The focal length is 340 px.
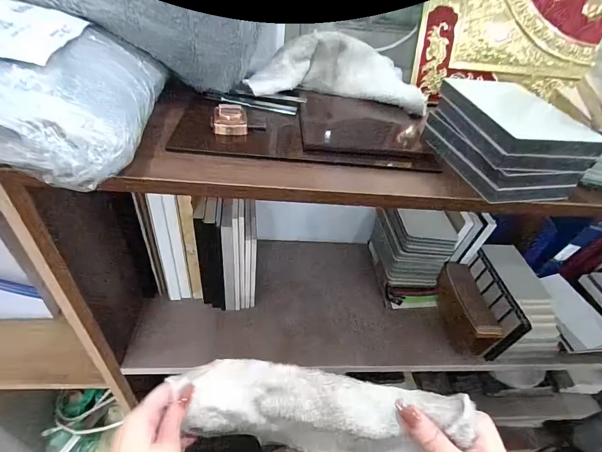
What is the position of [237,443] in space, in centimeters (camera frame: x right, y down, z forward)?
(-9.3, 31.9, 49.8)

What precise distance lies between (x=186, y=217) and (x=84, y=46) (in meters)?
0.25

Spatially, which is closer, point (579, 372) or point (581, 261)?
point (581, 261)

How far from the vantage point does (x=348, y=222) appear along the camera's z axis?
0.80 meters

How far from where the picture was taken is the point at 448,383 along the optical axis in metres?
0.79

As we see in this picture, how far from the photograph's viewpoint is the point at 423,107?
47.1 cm

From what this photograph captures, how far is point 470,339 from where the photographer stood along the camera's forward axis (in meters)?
0.58

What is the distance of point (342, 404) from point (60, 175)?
11.77 inches

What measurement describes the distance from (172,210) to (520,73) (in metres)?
0.57

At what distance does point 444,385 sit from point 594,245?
0.43 m

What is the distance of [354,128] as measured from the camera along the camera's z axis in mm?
573

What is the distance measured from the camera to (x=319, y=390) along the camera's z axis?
0.31 m

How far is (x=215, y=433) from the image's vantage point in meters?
0.33

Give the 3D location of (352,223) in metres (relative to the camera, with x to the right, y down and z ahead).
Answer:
(0.120, -0.006, 0.795)

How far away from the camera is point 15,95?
253 millimetres

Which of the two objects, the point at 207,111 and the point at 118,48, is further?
the point at 207,111

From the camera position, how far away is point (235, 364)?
35.3 cm

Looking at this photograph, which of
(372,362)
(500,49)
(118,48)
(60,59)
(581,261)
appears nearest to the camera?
(60,59)

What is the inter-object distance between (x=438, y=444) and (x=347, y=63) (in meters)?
0.47

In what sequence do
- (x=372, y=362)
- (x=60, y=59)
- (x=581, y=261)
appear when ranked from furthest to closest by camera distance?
(x=581, y=261)
(x=372, y=362)
(x=60, y=59)

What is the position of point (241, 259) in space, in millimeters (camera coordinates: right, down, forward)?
(-97, 54, 554)

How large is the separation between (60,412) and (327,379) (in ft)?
2.56
